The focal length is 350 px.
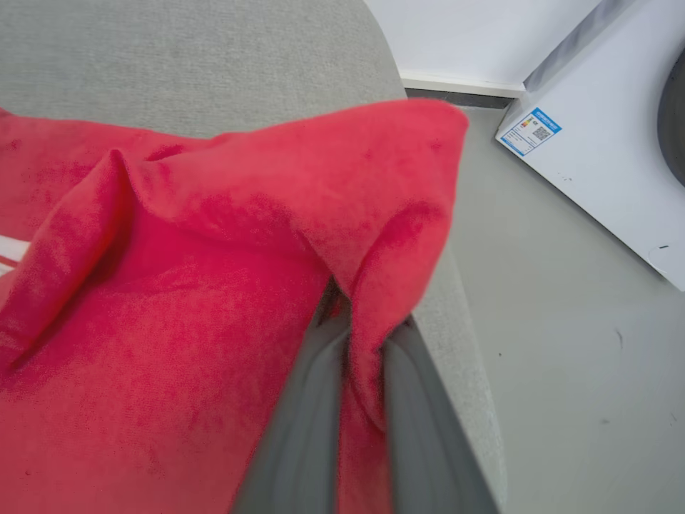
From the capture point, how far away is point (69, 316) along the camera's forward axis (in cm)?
14.7

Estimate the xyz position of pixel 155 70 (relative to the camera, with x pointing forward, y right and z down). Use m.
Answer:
(0.200, -0.108, -0.108)

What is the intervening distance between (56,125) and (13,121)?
21mm

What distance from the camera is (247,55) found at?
0.741 feet

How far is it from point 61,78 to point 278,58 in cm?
12.4

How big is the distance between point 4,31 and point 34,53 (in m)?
0.022

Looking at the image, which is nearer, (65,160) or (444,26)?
(65,160)

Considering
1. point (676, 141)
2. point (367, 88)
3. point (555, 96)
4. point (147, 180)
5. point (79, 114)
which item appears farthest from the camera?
point (555, 96)

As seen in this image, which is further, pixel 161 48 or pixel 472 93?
pixel 472 93

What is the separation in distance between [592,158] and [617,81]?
166 millimetres

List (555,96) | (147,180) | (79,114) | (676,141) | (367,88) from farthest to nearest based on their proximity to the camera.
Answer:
(555,96) > (676,141) > (367,88) > (79,114) > (147,180)

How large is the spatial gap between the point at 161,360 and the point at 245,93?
16.2 centimetres

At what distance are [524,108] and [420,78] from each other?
0.726 ft

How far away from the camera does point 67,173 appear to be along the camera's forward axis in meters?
0.158

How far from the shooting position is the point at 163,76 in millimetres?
201

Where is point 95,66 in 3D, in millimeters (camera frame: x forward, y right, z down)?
(190, -136, -105)

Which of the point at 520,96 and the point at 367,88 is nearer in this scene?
the point at 367,88

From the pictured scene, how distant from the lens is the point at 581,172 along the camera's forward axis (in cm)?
71.1

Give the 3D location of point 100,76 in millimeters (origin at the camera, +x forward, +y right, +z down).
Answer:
(188, -132, -98)

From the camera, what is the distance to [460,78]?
0.703m

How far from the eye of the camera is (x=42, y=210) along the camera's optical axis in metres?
0.154

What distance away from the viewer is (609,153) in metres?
0.646

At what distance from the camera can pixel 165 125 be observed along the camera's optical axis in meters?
0.191
